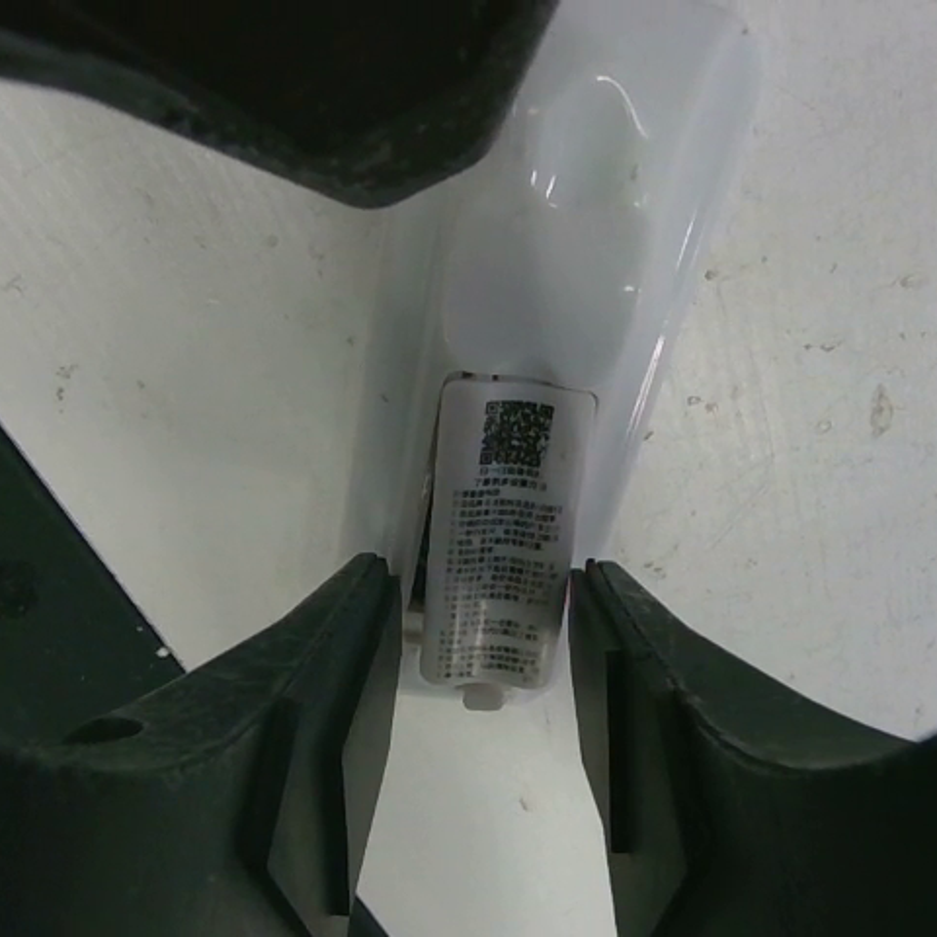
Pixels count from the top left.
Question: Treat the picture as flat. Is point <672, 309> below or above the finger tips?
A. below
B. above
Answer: B

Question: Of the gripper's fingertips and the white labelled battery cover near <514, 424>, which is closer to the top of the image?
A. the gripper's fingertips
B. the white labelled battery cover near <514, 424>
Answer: B

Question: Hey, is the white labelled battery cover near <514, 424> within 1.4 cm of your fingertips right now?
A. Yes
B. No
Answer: B

